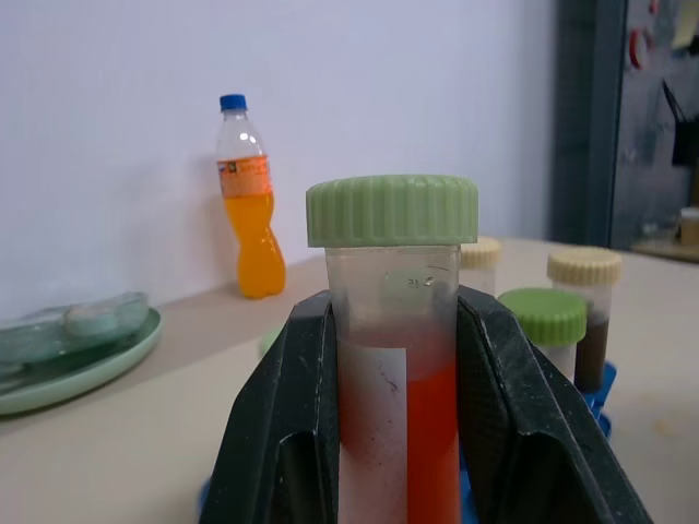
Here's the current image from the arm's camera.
### Where along the depth axis is pixel x=146, y=340, counting from the camera (mm)? Digits only.
404

### please estimate depth for pixel x=537, y=188
I need it in mm. Digits only.
1100

### please estimate depth for pixel x=399, y=400
I need it in mm. Digits only.
79

### Give me the depth of pixel x=261, y=306. I need it in mm. Digits only.
525

